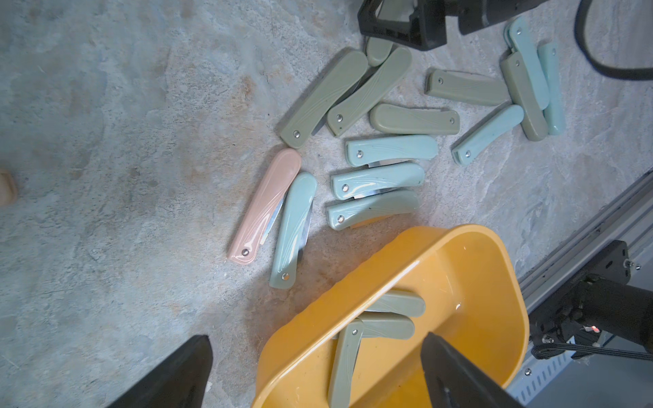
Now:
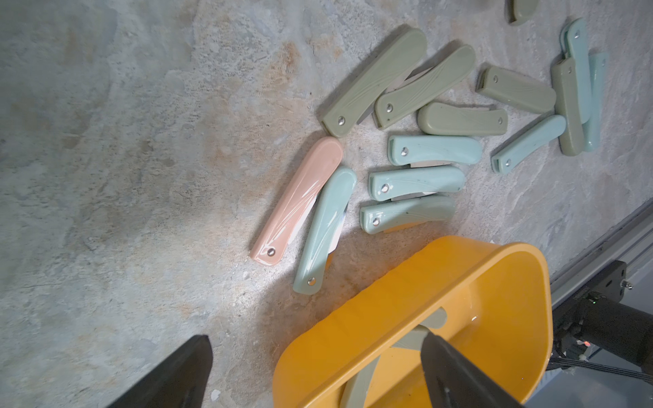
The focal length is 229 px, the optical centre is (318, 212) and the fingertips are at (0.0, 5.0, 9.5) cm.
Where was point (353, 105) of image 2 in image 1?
[306, 119]
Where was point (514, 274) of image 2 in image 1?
[475, 256]
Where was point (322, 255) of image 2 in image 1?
[292, 252]
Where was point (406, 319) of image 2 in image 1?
[359, 300]
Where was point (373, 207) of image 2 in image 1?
[337, 206]
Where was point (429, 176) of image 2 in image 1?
[387, 174]
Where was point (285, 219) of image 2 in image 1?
[256, 223]
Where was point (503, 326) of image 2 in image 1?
[483, 311]
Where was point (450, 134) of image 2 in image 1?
[403, 133]
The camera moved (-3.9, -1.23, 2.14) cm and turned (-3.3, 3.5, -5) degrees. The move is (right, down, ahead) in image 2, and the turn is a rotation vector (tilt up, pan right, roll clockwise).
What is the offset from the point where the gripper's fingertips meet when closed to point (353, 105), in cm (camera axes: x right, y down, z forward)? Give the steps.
Match in image 1: (306, 119)
Lens distortion: small
With the camera's turn undone = (306, 119) rotated by (3.3, -3.5, 5) degrees = (300, 102)
Disparity in x = 300 − 353 = -53 px
Pixels from centre = 300 − 318 = -18 px
Depth = (focal length × move right − pixels from centre × move ahead) / disparity = (229 × (-3.9) − (-18) × 2.14) / (-53) = (-893.1 − (-38.52)) / (-53) = -854.58 / (-53) = 16.1 cm
Right of the camera ≈ 2.5 cm
Down from the camera ≈ -7.1 cm
Offset = (right, down, depth) − fingertips = (2.5, -7.1, 16.1) − (0.0, 5.0, 9.5) = (2.5, -12.1, 6.6) cm
Would the fingertips close on that exact spot? no
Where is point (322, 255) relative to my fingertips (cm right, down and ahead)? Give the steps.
Match in image 1: (292, 252)
Lens distortion: small
With the camera's turn undone = (292, 252) rotated by (3.3, -3.5, 5) degrees = (275, 236)
Disparity in x = 275 − 322 = -47 px
Pixels from centre = 275 − 318 = -43 px
Depth = (focal length × move right − pixels from centre × move ahead) / disparity = (229 × (-3.9) − (-43) × 2.14) / (-47) = (-893.1 − (-92.02)) / (-47) = -801.08 / (-47) = 17.0 cm
Right of the camera ≈ 0.3 cm
Down from the camera ≈ 3.0 cm
Offset = (right, down, depth) − fingertips = (0.3, 3.0, 17.0) − (0.0, 5.0, 9.5) = (0.3, -2.0, 7.5) cm
Would the fingertips close on that exact spot? no
